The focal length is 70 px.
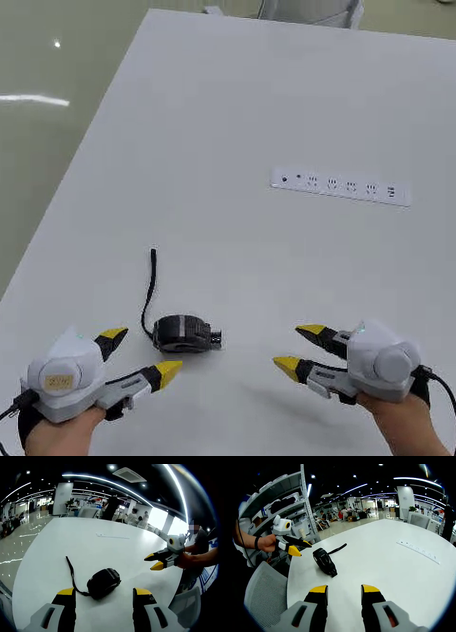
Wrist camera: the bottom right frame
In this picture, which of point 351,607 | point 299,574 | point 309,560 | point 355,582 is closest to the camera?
point 351,607

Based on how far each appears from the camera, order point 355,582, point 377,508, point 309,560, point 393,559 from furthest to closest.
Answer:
point 377,508 > point 309,560 > point 393,559 > point 355,582

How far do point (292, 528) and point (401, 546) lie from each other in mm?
1308

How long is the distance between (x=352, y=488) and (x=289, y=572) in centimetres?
601.5

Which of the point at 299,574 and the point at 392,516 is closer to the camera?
the point at 299,574

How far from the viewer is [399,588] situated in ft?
0.49

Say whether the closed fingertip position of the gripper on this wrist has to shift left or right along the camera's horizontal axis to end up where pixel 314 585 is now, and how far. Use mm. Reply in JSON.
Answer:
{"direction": "left", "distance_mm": 112}

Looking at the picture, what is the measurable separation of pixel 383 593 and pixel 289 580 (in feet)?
1.26

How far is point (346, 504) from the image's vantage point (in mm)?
5642

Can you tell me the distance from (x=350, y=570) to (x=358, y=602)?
12.2cm

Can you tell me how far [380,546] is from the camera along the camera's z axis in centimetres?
35.3

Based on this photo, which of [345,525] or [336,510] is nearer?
[345,525]

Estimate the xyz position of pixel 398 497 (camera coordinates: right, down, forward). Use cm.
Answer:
(372.1, -371.3, 320.3)

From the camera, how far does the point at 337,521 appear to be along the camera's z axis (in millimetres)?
5525

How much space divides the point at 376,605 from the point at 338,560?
0.28m

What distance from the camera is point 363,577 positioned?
0.22 m

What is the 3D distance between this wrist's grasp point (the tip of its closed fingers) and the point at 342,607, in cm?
9.1

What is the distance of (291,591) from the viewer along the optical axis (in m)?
0.20

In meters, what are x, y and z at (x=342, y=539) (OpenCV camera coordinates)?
(-0.021, -0.073, 0.511)

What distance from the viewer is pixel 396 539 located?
1.229ft

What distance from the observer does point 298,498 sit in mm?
801

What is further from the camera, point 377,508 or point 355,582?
point 377,508

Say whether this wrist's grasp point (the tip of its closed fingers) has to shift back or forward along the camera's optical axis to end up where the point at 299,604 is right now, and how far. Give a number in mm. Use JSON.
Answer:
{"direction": "back", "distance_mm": 76}

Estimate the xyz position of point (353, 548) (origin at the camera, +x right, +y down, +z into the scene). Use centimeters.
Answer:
(4.3, -1.1, 38.7)

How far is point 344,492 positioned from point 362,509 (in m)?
2.03

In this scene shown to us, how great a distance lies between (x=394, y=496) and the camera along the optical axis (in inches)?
160.49

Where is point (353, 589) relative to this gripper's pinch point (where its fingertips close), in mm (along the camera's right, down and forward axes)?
(19, 53, 69)
